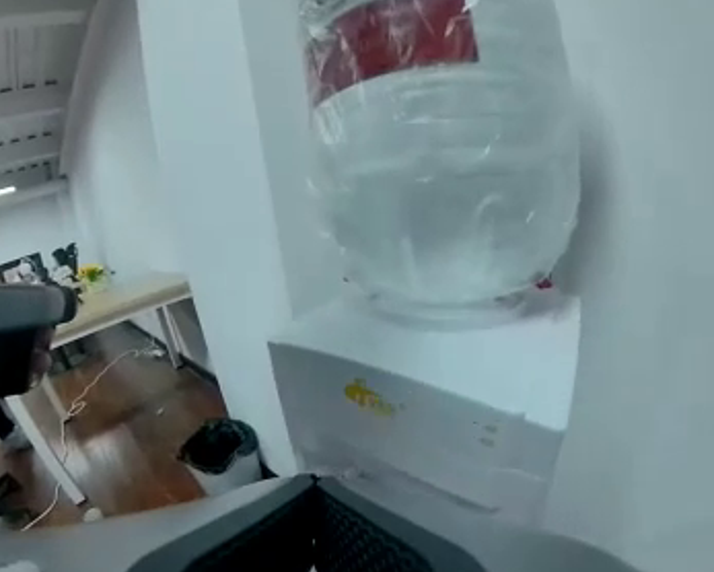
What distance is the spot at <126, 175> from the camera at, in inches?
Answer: 64.6
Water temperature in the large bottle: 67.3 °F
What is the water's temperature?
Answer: The water's temperature is 67.3 °F.
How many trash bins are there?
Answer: One trash bin
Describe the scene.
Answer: A white water dispenser with a large clear bottle on top stands against pale walls. To the left are a lined trash bin, a table with some flowers on it, and a brown wooden floor with a white cable. Dark gripper jaws are visible at the bottom edge.
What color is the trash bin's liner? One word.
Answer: Black
